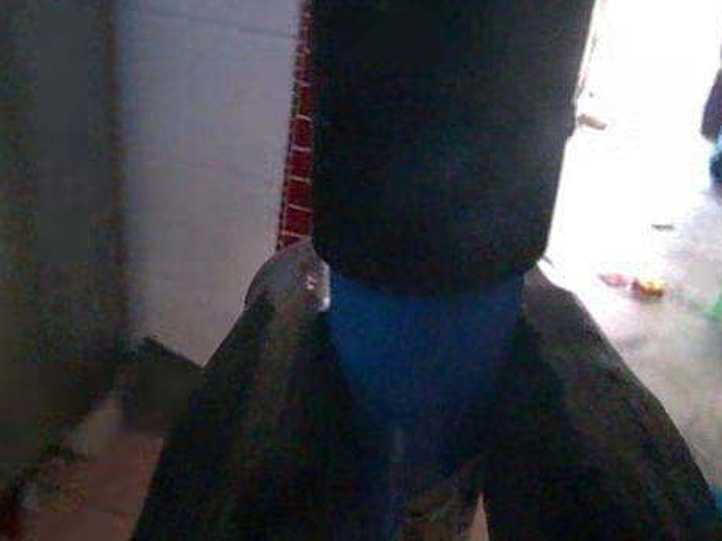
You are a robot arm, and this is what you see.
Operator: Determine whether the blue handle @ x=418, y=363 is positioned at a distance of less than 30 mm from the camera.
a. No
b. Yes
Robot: a. No
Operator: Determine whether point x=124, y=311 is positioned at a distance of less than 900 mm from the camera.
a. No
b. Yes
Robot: a. No
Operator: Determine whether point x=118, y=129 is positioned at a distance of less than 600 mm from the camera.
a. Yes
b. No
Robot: b. No
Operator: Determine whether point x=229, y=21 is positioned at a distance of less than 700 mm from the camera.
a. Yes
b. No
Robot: b. No
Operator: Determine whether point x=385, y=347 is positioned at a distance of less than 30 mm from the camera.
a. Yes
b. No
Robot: b. No
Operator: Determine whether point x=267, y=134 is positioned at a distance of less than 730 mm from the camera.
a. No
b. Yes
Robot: a. No
